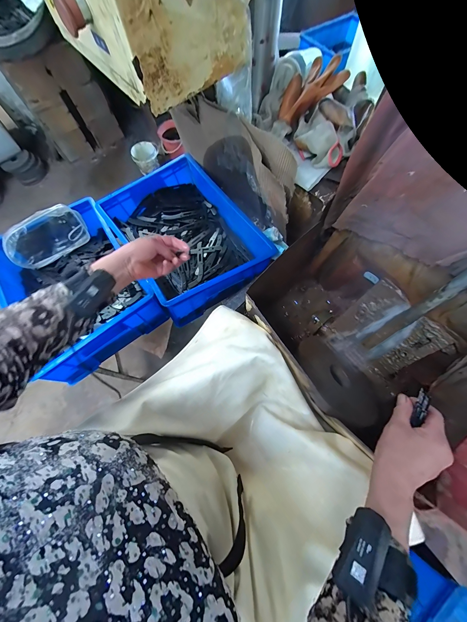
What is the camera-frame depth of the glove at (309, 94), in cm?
47.7
